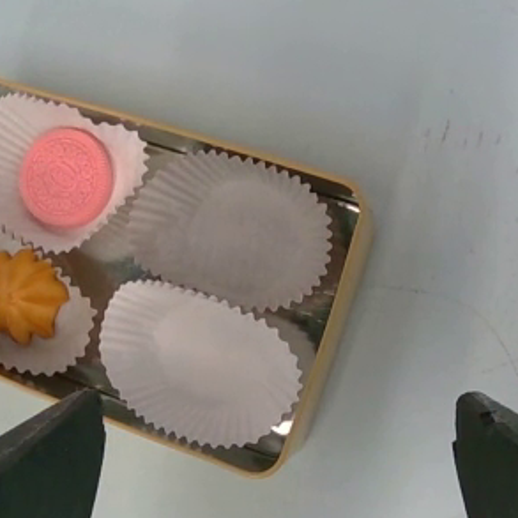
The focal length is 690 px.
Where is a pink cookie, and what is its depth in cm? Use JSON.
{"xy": [68, 168], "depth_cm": 29.4}
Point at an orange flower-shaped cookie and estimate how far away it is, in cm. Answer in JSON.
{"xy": [23, 296], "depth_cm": 30.6}
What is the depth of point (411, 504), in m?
0.289
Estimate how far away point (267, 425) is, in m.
0.271
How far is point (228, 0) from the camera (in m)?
0.310
